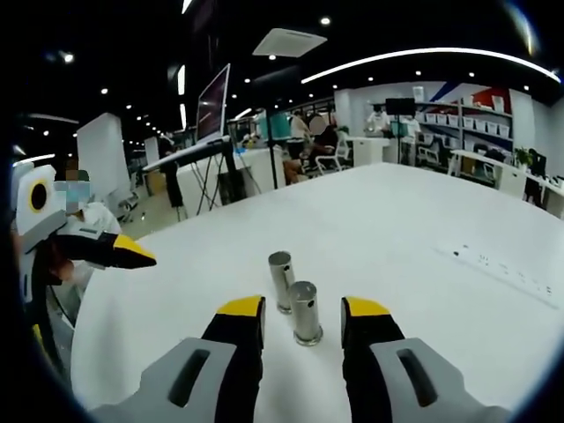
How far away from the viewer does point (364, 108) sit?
4.72 m
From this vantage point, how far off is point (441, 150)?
3.18 m
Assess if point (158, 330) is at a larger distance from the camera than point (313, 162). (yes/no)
no
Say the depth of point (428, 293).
0.15 m
